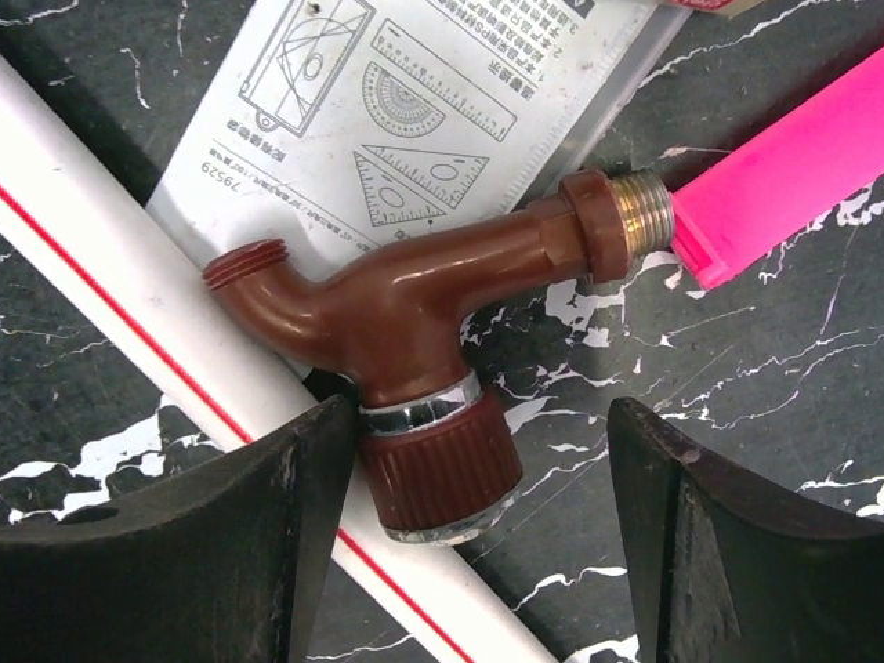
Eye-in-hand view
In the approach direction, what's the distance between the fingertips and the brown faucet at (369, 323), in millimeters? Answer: 7 mm
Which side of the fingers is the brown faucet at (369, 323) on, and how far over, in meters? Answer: left 0.024 m
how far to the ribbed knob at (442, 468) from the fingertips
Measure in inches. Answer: 0.8 in
